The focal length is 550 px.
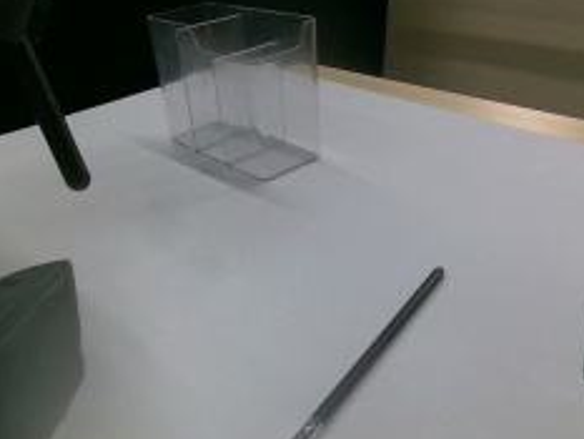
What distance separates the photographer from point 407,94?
58.7 centimetres

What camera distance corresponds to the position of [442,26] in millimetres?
1586

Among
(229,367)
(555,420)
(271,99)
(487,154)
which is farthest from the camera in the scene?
(487,154)

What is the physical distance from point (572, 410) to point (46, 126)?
246 millimetres

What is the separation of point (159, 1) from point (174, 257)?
2.389 ft

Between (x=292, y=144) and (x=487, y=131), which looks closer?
(x=292, y=144)

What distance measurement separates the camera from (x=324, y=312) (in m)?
0.262

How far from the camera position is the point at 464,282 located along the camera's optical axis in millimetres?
274

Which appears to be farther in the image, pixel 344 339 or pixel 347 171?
pixel 347 171

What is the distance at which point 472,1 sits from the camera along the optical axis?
1.499 meters

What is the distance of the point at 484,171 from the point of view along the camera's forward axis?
37.6 cm

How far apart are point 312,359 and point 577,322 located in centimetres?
12.0

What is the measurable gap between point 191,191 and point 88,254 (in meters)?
0.088

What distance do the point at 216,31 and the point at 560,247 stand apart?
0.279 meters

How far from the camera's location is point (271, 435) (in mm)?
203

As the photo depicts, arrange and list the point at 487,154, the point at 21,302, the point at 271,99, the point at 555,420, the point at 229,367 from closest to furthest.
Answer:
the point at 21,302 → the point at 555,420 → the point at 229,367 → the point at 271,99 → the point at 487,154

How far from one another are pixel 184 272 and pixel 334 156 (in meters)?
0.164

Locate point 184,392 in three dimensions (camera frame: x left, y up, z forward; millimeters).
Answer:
(45, -73, 225)

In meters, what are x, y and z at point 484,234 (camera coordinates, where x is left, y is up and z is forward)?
(-0.109, -0.009, 0.310)

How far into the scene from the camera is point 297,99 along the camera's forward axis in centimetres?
37.8

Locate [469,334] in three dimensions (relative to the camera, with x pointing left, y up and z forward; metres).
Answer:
(-0.079, -0.052, 0.242)

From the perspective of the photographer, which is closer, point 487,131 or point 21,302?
point 21,302

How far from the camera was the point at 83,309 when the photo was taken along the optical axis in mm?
278
